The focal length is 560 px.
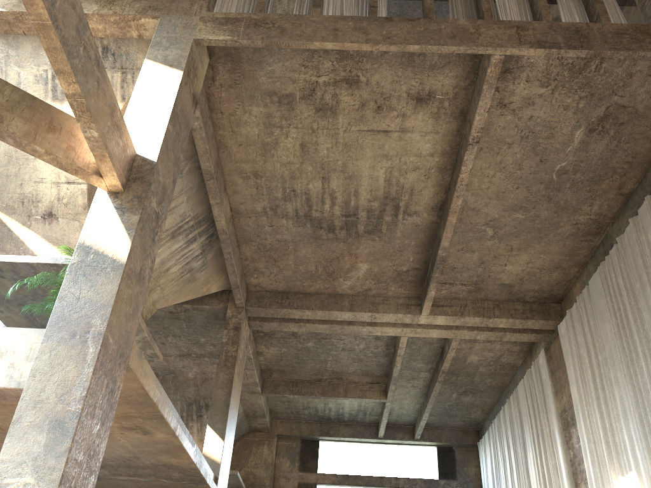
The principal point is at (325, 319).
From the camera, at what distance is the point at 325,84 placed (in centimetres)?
936

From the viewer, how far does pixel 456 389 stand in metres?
19.1

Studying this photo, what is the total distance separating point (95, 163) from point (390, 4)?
8.93 m

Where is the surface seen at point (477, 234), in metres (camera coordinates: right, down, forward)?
(3.37, -1.87, 12.35)

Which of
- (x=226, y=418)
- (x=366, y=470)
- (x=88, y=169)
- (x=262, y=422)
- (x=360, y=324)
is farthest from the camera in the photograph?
(x=366, y=470)

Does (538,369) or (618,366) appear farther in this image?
(538,369)

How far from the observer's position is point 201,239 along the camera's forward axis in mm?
12430

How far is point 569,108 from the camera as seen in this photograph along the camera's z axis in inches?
374

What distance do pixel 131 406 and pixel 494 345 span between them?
11844 mm

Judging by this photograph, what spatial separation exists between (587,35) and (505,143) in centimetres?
229

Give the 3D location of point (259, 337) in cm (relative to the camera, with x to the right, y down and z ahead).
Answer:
(-198, 55, 1681)

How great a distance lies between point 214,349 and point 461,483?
36.8ft

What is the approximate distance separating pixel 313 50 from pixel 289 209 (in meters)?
3.70

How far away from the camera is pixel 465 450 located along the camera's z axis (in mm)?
22125

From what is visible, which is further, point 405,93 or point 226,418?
point 226,418

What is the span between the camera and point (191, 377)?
18126mm

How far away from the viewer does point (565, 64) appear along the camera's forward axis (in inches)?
347

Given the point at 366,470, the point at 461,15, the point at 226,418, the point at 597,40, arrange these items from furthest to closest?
the point at 366,470, the point at 226,418, the point at 461,15, the point at 597,40

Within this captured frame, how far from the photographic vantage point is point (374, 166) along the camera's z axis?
10.8 metres

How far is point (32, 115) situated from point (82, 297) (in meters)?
2.16

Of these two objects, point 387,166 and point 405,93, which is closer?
point 405,93

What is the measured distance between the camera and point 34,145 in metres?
6.02

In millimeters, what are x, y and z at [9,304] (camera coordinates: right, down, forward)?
(-5502, -270, 9738)
